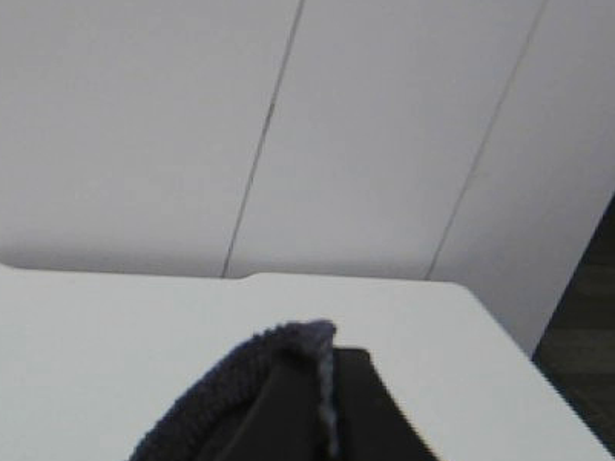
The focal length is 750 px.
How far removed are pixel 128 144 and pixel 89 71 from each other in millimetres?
118

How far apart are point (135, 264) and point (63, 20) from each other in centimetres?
38.4

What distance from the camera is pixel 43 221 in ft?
3.540

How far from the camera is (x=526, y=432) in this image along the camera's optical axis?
1047 mm

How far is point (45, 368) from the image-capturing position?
89.6cm

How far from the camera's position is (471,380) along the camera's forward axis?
1.124 meters

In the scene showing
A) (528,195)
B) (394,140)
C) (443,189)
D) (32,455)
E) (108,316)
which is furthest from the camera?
(528,195)

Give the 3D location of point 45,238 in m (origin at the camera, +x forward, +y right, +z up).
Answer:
(1.093, -0.375, -0.011)

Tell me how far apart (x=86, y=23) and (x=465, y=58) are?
595 millimetres

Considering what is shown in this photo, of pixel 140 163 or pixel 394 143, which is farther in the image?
pixel 394 143

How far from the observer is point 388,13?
1.126 m

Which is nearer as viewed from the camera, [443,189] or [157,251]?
[157,251]

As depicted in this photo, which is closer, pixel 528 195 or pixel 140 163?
pixel 140 163

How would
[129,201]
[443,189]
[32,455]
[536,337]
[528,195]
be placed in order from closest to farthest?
[32,455]
[129,201]
[443,189]
[528,195]
[536,337]

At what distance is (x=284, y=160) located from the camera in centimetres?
117.7

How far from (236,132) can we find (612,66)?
0.722 meters

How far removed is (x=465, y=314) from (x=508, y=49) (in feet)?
1.482

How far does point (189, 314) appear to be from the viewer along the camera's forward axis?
3.503 ft

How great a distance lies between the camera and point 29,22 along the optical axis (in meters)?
0.944

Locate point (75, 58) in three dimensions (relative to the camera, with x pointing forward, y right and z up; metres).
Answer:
(0.986, -0.301, 0.224)

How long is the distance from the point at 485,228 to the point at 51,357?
2.750 feet

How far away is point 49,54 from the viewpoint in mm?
971

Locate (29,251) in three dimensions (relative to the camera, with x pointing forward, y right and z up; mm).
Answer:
(1093, -396, -30)
